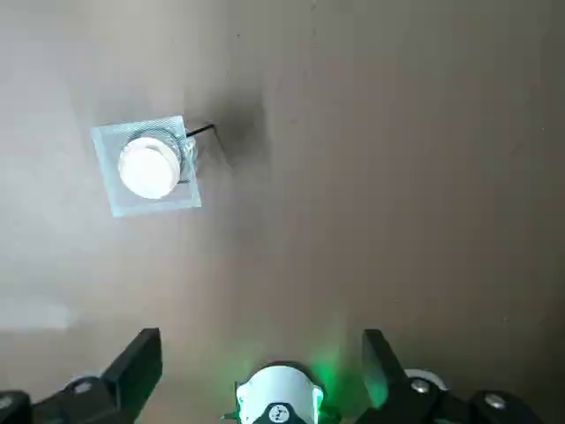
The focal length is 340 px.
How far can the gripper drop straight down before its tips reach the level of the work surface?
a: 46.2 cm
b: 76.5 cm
a
